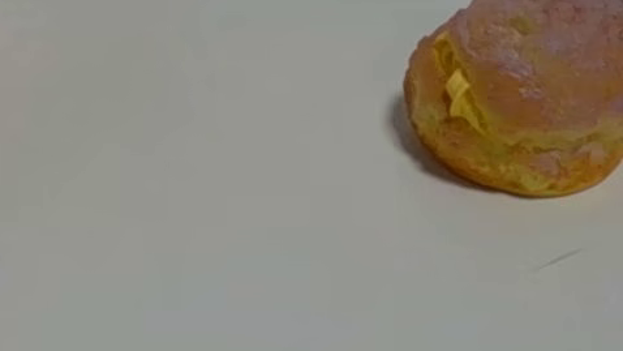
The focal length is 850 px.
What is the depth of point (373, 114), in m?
0.327
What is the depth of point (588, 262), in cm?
25.7
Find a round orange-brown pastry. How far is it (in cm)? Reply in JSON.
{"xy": [531, 75], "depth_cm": 25.3}
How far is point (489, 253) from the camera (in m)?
0.265
